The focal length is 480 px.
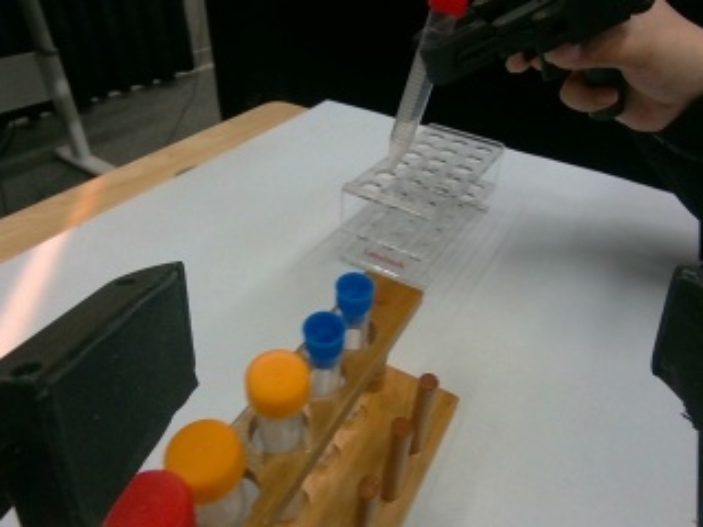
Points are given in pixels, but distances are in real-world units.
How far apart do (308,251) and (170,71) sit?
2471mm

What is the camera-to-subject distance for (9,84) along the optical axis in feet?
5.029

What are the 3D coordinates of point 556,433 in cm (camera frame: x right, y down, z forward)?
(12.5, 10.4, 28.3)

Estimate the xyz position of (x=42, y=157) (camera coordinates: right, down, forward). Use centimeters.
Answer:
(-115.2, -39.9, 184.0)

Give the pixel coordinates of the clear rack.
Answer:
(422,183)

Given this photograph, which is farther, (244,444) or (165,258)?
(165,258)

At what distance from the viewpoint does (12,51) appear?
1.880 meters

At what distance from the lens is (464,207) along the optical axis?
43.9 cm

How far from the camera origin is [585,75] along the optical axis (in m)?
0.301

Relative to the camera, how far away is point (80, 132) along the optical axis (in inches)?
67.64

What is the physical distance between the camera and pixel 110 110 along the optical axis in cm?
221.5

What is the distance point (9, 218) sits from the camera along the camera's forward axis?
18.73 inches

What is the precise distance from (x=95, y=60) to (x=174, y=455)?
8.140ft

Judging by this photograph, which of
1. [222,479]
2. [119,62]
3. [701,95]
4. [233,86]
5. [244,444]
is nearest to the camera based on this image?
[222,479]

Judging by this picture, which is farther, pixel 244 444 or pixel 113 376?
pixel 244 444

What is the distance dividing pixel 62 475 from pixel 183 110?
232.3 centimetres

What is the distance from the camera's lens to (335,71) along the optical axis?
124.8cm

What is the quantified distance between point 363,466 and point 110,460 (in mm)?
200
